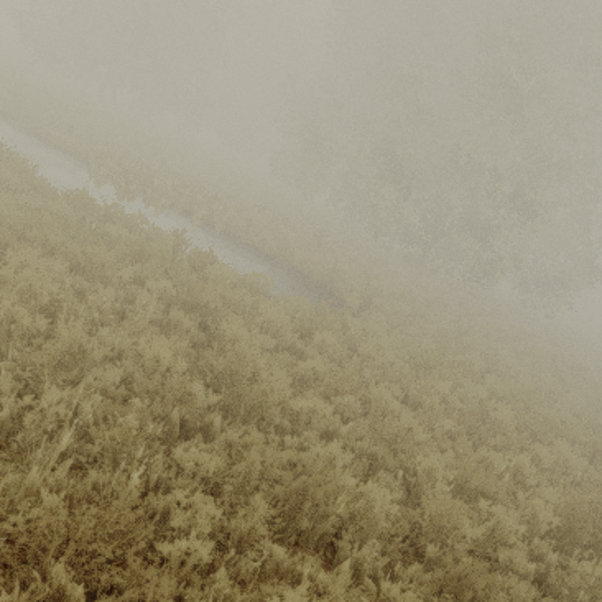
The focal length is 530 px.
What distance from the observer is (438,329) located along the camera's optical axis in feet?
49.3

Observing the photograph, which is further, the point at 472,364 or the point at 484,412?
the point at 472,364

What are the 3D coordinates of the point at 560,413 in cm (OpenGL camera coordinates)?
(639, -279, -1216)

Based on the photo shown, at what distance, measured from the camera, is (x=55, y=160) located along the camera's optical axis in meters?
17.2

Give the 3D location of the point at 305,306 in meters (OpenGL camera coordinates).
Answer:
(0.12, -0.17, -10.39)

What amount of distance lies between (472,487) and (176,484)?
3.54 metres

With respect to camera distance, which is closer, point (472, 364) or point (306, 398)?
point (306, 398)

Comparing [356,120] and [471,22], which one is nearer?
[471,22]

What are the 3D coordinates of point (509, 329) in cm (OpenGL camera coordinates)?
(869, -126, -2118)

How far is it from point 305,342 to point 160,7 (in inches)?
1282

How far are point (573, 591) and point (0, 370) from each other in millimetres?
6271

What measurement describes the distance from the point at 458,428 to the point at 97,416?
568cm

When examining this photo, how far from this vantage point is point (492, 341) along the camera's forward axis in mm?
17880

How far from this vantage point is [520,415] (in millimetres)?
10469

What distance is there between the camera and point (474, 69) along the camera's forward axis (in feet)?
73.8

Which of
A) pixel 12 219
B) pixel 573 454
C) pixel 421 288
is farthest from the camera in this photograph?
pixel 421 288

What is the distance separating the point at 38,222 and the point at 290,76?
104 feet

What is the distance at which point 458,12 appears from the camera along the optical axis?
89.4 ft

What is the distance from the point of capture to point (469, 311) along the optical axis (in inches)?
870

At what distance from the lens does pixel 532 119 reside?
24.1m

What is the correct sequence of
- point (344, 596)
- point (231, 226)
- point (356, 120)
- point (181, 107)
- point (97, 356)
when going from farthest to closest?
point (181, 107) > point (356, 120) > point (231, 226) > point (97, 356) > point (344, 596)

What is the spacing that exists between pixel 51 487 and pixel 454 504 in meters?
3.60
